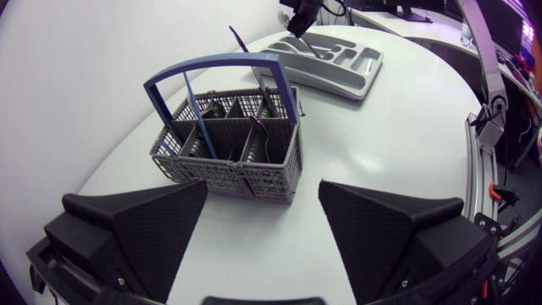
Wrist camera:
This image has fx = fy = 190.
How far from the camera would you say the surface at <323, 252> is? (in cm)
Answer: 23 centimeters.
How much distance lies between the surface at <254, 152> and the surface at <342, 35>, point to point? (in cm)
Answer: 74 centimeters.
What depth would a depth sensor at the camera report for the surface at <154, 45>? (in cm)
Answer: 52 centimeters.
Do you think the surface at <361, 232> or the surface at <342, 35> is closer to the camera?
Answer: The surface at <361, 232>.
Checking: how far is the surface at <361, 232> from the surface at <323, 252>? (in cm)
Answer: 21 centimeters.
